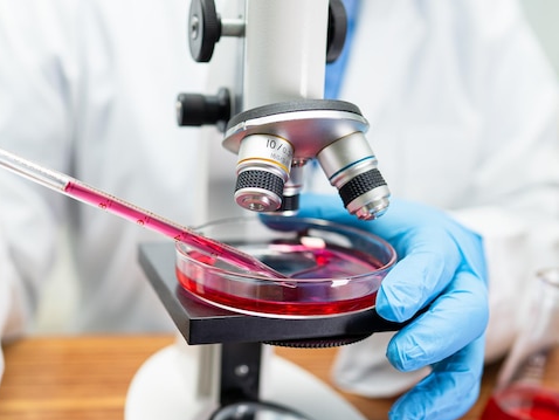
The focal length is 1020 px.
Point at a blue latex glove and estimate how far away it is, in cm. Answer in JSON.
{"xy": [434, 286], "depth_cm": 41.6}
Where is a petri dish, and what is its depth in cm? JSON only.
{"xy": [295, 255], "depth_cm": 45.5}
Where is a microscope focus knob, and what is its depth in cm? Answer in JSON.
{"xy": [204, 109], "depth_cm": 42.0}
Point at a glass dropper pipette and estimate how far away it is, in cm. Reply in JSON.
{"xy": [84, 192], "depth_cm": 41.5}
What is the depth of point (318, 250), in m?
0.457
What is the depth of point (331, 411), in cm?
49.2
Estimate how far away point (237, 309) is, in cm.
39.4
